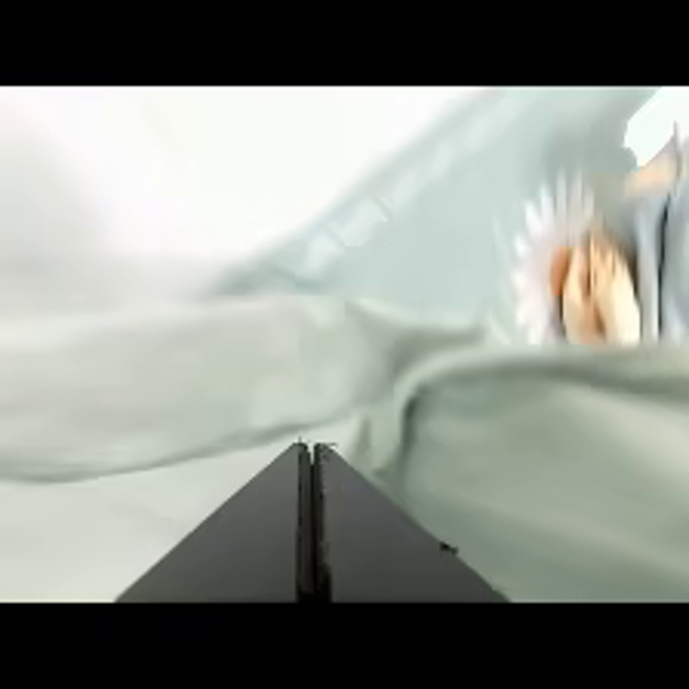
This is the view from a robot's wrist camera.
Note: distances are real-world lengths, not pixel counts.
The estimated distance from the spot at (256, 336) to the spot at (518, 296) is 0.212 meters.
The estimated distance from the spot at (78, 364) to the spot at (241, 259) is 0.085 meters.
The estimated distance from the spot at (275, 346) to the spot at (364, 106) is 0.128 meters.
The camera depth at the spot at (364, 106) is 0.366 meters.
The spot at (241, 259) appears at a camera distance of 0.325 meters.
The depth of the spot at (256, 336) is 0.337 meters.
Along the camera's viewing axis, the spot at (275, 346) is 0.347 meters out.
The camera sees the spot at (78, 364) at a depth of 0.284 meters.
